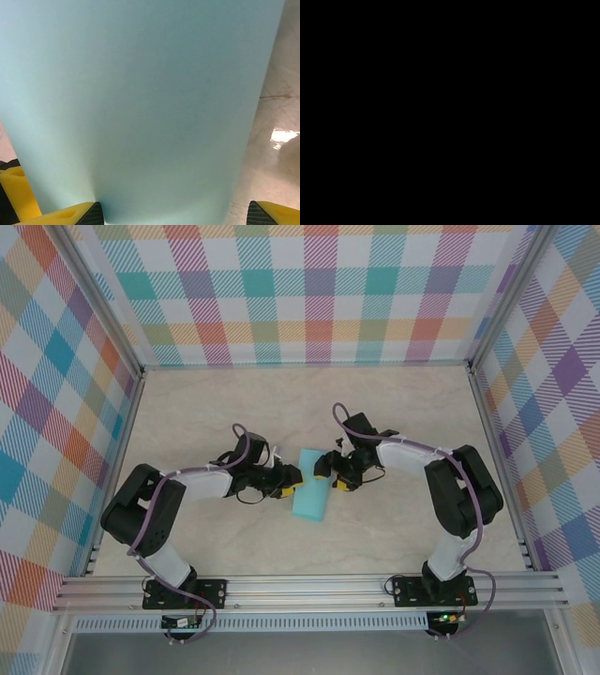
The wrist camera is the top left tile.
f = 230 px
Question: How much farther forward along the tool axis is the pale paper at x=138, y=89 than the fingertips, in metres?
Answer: 0.012

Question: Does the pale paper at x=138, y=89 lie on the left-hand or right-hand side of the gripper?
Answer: left

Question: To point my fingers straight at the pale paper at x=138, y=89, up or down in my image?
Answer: up

